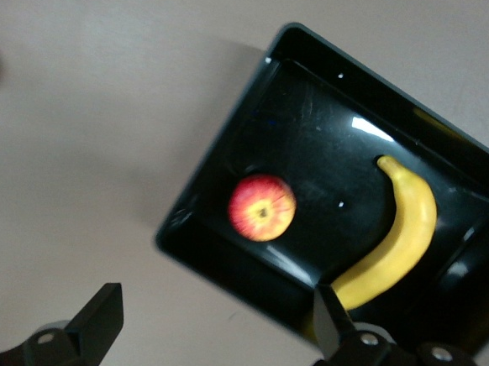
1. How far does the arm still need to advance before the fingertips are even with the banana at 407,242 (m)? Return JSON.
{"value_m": 0.183}
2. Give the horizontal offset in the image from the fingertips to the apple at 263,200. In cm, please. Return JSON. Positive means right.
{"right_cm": 3.5}
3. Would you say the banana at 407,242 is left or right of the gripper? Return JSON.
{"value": "right"}
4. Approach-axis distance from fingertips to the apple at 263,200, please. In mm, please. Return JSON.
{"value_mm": 169}
